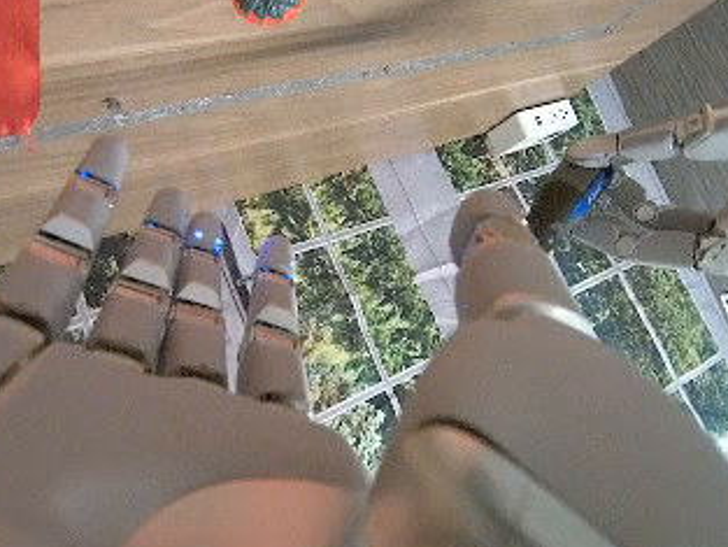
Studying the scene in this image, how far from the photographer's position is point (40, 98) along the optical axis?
29.2cm

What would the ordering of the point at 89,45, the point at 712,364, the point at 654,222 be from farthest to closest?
the point at 712,364 > the point at 654,222 > the point at 89,45

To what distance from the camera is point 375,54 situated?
0.45 meters

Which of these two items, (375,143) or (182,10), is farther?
(375,143)

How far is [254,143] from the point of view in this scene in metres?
0.52

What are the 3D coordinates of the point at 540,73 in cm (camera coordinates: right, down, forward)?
(23.2, -25.3, 74.6)

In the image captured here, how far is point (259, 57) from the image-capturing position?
0.37m

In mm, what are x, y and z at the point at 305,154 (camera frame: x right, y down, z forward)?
(-74, -133, 618)

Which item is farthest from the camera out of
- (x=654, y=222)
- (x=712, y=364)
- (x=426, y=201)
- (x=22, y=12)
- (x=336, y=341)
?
(x=712, y=364)

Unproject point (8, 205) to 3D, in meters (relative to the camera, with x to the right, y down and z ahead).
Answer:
(-0.304, -0.053, 0.396)

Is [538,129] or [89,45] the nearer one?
[89,45]

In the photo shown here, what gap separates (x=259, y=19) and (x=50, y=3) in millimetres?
105

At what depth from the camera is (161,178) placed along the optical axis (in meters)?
0.49

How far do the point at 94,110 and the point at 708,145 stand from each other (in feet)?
1.26

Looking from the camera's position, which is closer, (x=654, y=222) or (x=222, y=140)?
(x=654, y=222)

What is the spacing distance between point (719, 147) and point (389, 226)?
484 mm

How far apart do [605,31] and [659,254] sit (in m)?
0.44

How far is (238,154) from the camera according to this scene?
1.713 feet

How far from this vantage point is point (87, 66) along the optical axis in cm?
28.5

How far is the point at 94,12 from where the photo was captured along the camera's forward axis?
25.1 centimetres

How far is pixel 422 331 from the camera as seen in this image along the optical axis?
2.503ft

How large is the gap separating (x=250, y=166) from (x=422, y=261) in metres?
0.33
